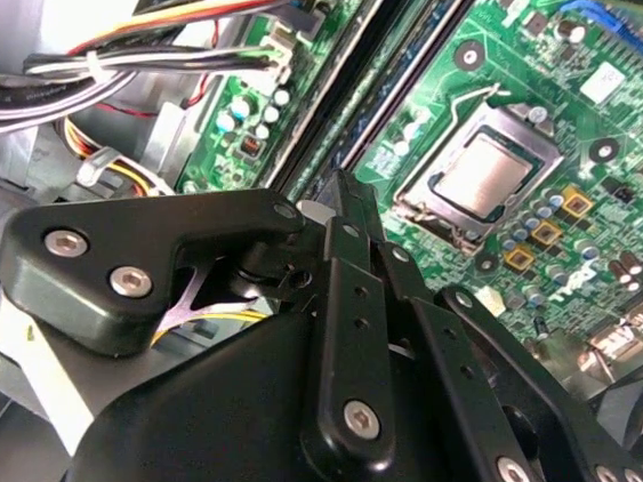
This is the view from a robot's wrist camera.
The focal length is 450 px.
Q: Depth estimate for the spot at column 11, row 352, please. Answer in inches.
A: 3.0 inches
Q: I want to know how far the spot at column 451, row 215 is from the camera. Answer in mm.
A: 215 millimeters
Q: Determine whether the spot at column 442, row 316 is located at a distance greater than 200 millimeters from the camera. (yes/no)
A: No
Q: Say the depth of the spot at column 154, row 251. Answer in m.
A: 0.081 meters
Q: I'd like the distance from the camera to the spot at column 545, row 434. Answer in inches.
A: 3.7 inches
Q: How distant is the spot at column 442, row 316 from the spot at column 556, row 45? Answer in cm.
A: 13.7 centimeters
